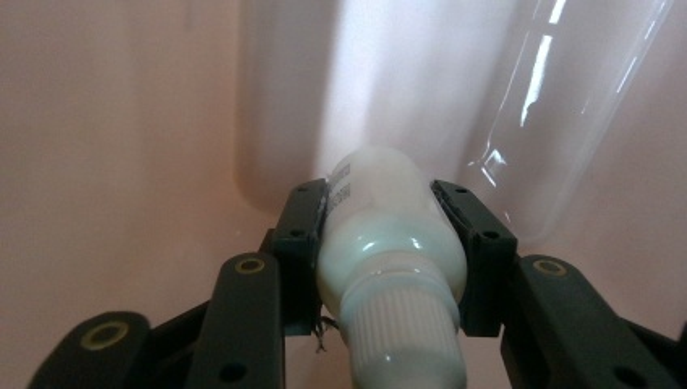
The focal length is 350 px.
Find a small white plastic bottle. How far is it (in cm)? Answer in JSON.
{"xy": [392, 269], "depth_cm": 6.9}
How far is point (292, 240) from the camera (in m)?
0.078
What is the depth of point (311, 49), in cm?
12.6
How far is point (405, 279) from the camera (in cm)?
6.7
